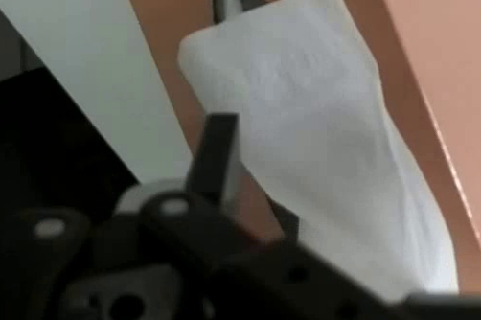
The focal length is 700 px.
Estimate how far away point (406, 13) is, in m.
0.236
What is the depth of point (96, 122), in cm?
52.8
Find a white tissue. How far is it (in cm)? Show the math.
Position in the image: (277, 67)
Opposite edges: (267, 192), (393, 125)
Apparent span = √((393 - 267)² + (192 - 125)²) = 143 px
True span ≈ 4.3 cm
Distance = focal length · true span / apparent span = 700 · 4.3 / 143 = 21.0 cm
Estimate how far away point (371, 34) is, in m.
0.234
